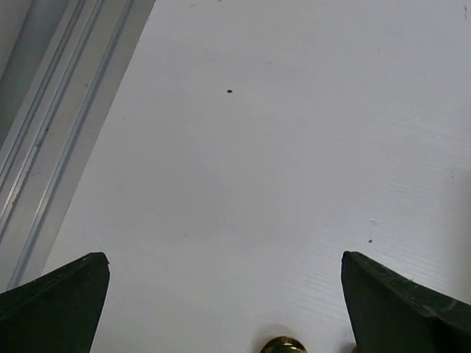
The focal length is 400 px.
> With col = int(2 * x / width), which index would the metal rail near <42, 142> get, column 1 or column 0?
Column 0
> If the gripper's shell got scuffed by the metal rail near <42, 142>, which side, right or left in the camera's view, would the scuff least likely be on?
Right
